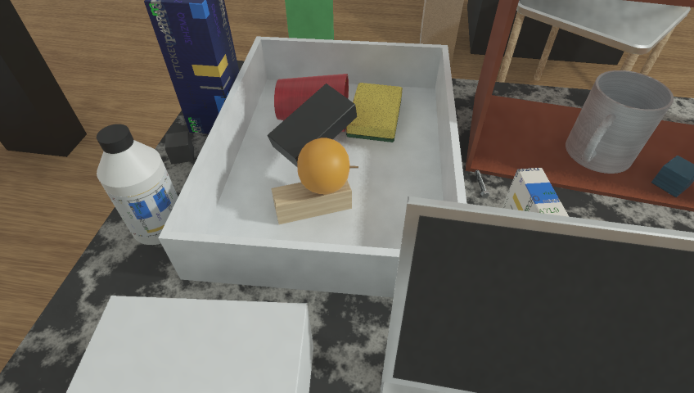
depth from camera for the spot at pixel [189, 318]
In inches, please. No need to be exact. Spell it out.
fourteen inches

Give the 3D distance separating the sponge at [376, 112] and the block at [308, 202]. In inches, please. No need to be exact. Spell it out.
eight inches

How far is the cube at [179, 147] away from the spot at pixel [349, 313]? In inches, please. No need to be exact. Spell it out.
thirteen inches

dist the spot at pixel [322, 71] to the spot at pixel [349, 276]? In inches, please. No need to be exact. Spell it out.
sixteen inches

